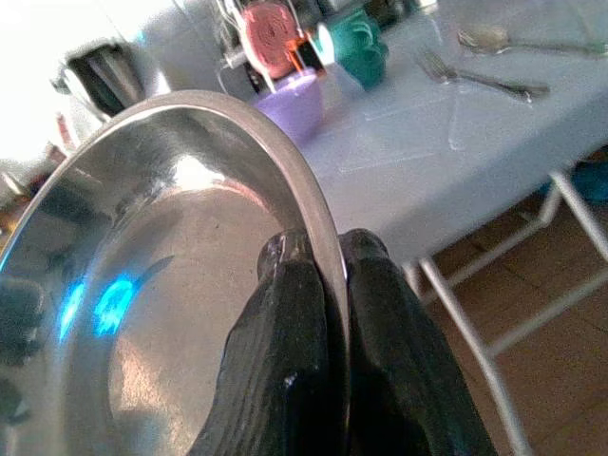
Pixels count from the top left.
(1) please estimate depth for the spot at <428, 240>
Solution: Roughly 10.3 inches
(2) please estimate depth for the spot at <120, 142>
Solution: Roughly 5.7 inches
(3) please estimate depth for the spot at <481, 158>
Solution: Roughly 10.7 inches
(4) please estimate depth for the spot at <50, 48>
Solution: Roughly 38.1 inches
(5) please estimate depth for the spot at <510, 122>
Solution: Roughly 11.3 inches
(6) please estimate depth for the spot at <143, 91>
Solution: Roughly 38.0 inches
